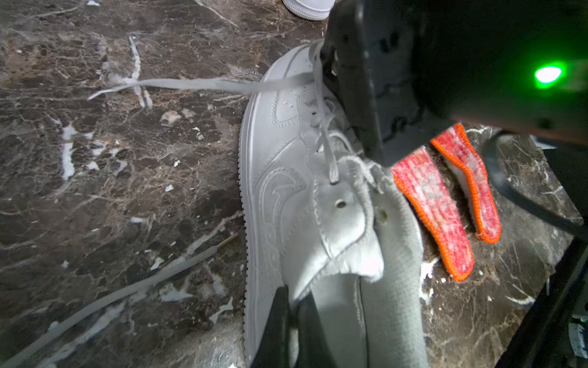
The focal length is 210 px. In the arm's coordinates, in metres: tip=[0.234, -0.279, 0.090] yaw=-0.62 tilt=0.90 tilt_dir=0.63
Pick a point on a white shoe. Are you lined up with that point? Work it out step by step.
White shoe: at (286, 197)
Spot straight below the gripper: (253, 282)
Offset right in the image ≈ 0.001 m
Offset up in the image ≈ 0.045 m
Image right, in the arm's axes = (cos(yaw), sin(yaw)) = (cos(-0.62), sin(-0.62)) = (0.814, -0.581)
Image up, in the arm's axes = (-sin(yaw), cos(yaw)) = (0.581, 0.814)
Move = offset right × image right + offset up × image up = 0.001 × (0.814, -0.581) + 0.045 × (0.581, 0.814) = (0.027, 0.036) m
Target = tip + move = (0.234, -0.279) + (0.027, 0.036) = (0.261, -0.243) m
Length of the move = √(0.027² + 0.036²) = 0.045 m
Lined up (within 0.02 m)? 0.045 ≥ 0.02, so no
